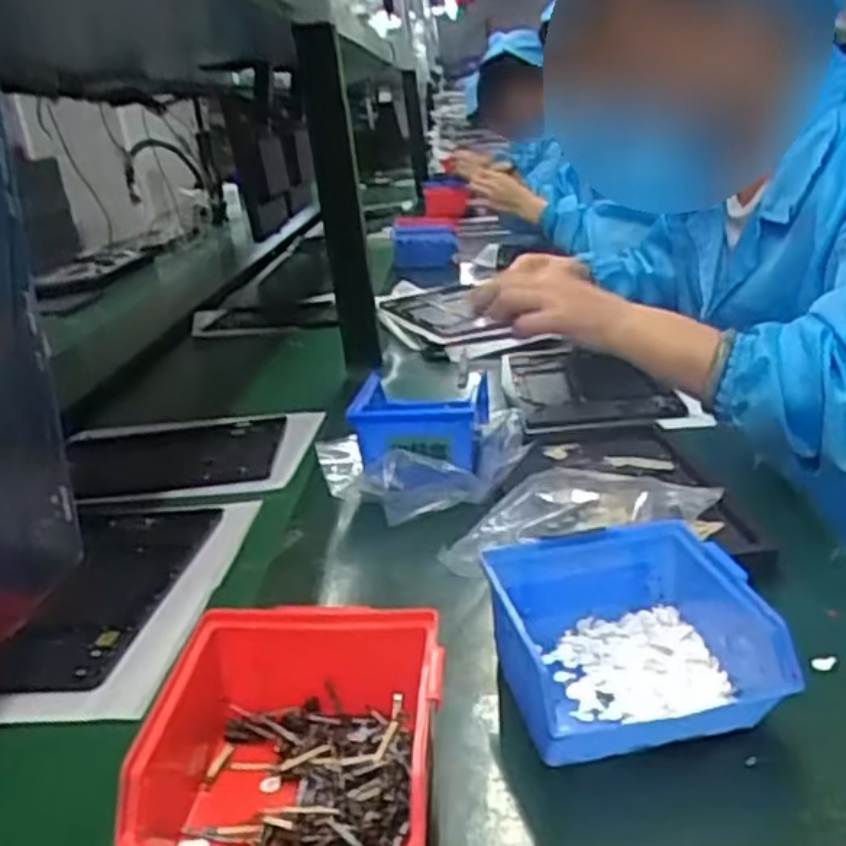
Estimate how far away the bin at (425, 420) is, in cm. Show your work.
Edges: (345, 418), (488, 418)
Real size: about 12.5 cm
Size in pixels = 488 - 345 = 143 px
Focal length: about 900 px
Depth = focal length * real size / size in pixels = 900 * 12.5 / 143 = 78.7 cm
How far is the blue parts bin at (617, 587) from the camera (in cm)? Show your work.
Edges: (500, 673), (779, 614)
Real size: about 14.8 cm
Size in pixels = sqrt((779 - 500)^2 + (673 - 614)^2) = 285 px
Depth = focal length * real size / size in pixels = 900 * 14.8 / 285 = 46.7 cm
